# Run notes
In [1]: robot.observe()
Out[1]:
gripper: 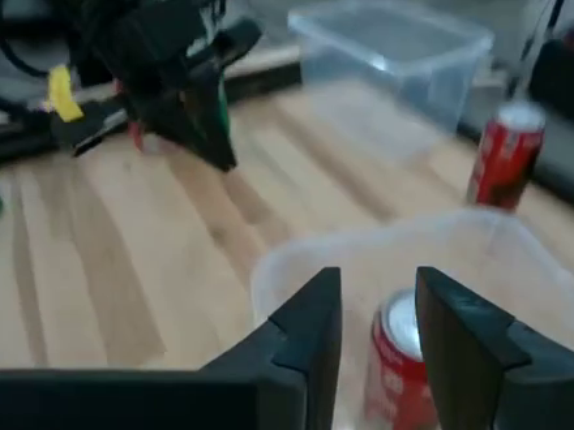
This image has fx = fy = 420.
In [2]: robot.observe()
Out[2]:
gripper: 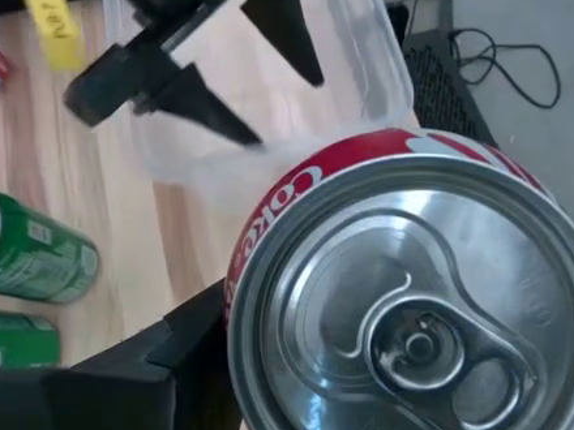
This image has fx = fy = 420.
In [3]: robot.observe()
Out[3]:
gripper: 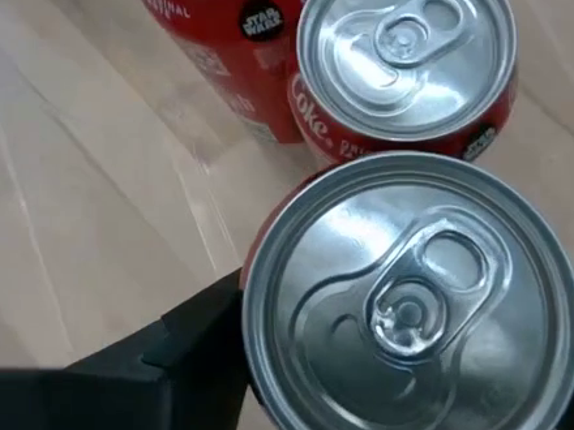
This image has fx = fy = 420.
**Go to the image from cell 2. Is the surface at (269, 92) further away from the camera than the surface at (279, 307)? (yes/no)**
yes

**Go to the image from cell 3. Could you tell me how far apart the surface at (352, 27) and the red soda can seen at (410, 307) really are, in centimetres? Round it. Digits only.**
6

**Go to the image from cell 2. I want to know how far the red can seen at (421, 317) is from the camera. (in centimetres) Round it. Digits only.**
7

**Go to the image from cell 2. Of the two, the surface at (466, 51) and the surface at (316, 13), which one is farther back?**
surface at (466, 51)

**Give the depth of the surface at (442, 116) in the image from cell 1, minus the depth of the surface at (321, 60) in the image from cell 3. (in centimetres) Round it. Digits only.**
48

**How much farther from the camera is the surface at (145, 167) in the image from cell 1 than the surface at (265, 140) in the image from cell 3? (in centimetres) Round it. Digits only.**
39

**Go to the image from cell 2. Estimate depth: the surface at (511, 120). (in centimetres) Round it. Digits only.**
131

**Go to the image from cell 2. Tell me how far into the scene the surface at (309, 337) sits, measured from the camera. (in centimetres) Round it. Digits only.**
7

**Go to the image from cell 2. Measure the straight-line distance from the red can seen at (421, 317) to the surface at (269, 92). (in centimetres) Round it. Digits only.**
42

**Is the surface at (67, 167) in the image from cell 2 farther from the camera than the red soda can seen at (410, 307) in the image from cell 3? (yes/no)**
yes

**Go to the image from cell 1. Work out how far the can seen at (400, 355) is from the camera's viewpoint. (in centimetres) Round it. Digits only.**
24

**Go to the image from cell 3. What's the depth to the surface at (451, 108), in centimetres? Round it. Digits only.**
9

